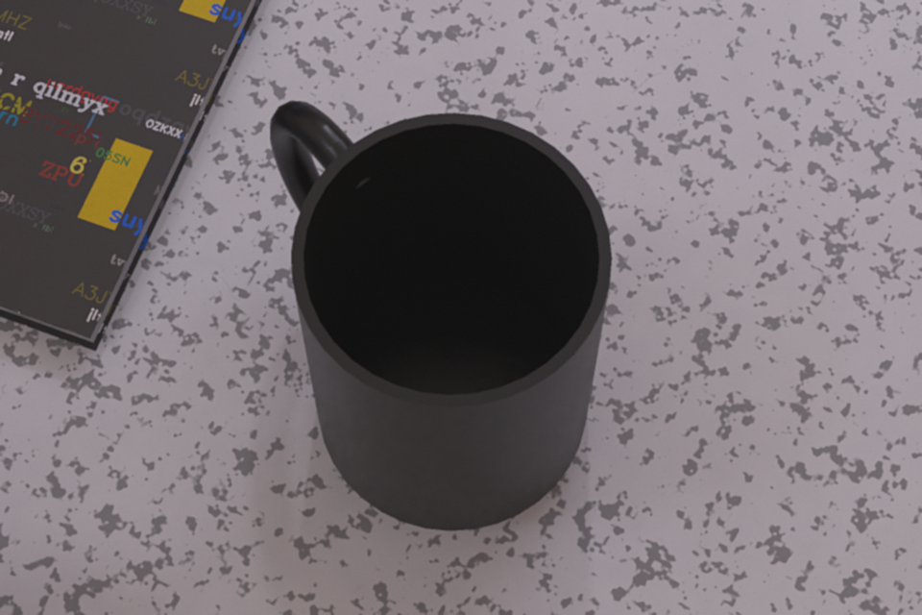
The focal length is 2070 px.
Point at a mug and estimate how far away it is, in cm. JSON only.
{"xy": [445, 307], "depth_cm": 59.5}
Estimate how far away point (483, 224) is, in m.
0.56
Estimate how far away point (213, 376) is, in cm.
59.1
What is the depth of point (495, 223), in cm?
55.6
